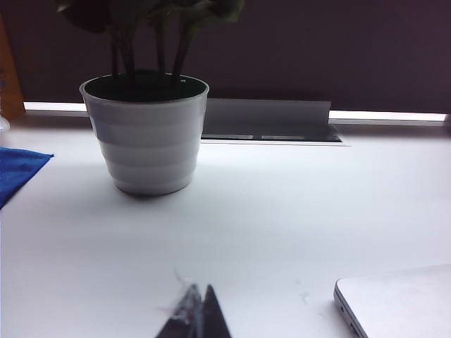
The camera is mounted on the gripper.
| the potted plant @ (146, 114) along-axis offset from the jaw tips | 11in. |
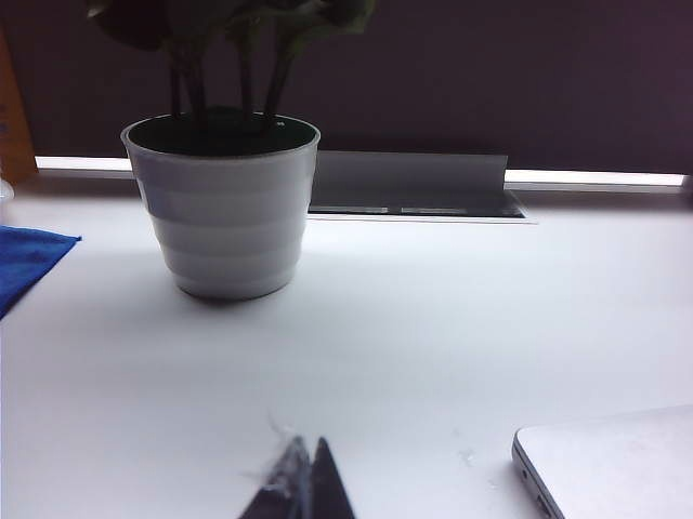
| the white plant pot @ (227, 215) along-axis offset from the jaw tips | 11in. |
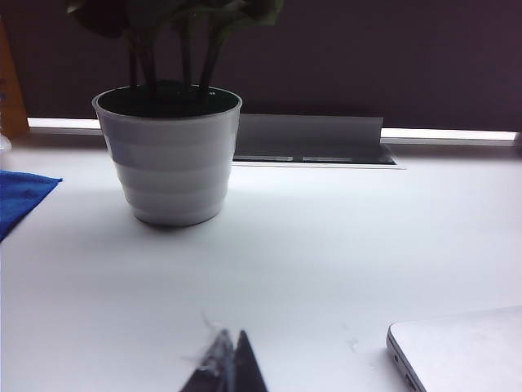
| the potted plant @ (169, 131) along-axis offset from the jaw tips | 11in. |
